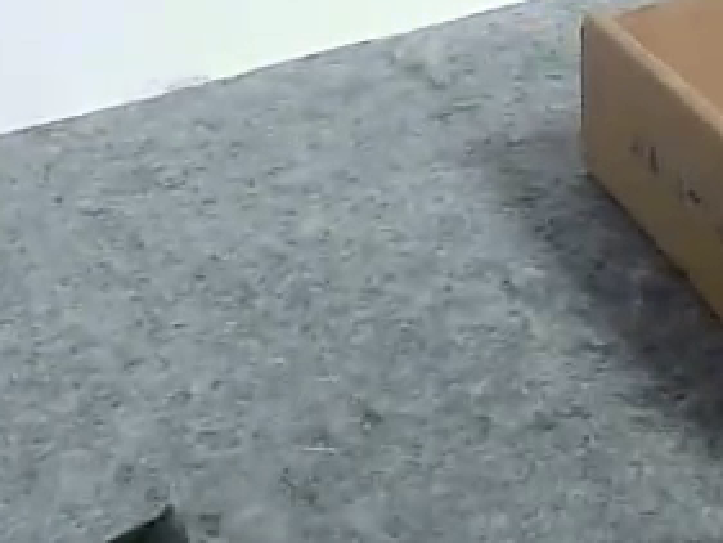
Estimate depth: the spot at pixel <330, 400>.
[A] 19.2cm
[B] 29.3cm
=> [B]
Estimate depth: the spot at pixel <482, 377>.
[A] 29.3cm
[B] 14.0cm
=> [A]
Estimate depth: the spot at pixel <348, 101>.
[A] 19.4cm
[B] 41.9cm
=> [B]
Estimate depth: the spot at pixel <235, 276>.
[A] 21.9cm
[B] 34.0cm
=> [B]
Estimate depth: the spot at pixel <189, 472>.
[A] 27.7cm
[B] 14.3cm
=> [A]
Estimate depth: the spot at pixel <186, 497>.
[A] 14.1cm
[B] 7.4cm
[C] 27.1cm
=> [C]
